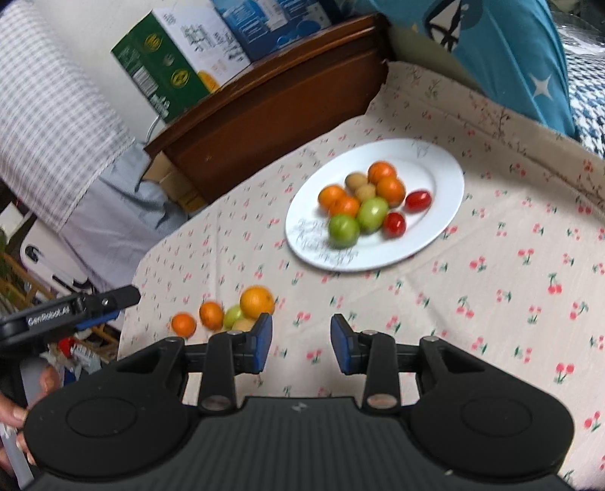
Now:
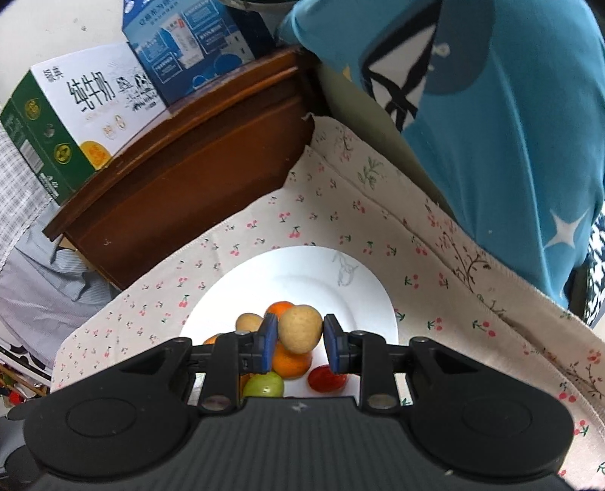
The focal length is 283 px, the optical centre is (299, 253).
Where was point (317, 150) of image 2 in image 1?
[391, 85]
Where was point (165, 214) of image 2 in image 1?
[266, 133]
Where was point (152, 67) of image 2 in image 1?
[240, 29]
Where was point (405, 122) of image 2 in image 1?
[452, 47]
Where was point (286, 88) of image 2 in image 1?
[366, 42]
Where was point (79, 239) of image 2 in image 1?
[180, 155]
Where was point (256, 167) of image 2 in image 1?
[343, 98]
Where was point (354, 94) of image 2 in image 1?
[419, 42]
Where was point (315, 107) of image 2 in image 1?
[388, 57]
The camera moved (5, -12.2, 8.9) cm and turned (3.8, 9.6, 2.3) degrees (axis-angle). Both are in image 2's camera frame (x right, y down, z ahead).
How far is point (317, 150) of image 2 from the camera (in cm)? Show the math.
In image 1: (391, 85)
Lens distortion: too large to triangulate
Estimated depth ≈ 32.3 cm
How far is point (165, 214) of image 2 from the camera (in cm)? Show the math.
In image 1: (266, 133)
Lens distortion: too large to triangulate
Estimated depth ≈ 37.7 cm
